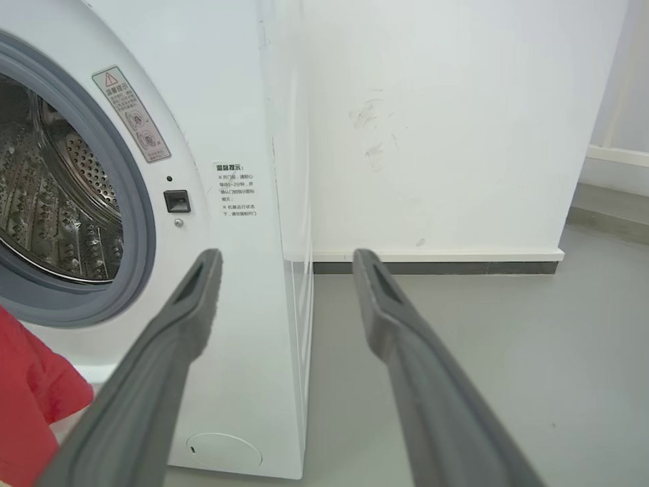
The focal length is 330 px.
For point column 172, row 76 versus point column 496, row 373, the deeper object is point column 496, row 373.
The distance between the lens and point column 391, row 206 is 92.1 cm.
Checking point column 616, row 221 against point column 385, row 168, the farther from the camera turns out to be point column 616, row 221.
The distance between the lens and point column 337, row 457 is 56.4 cm.
